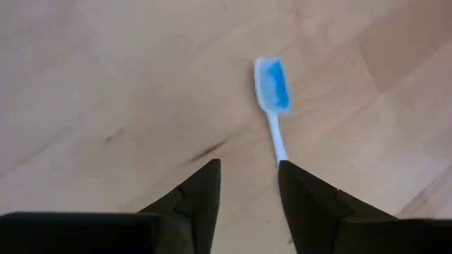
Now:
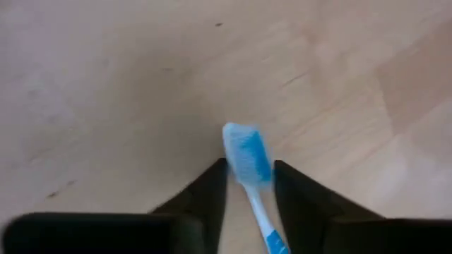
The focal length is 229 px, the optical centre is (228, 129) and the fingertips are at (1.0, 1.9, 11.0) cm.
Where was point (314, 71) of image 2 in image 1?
[303, 39]
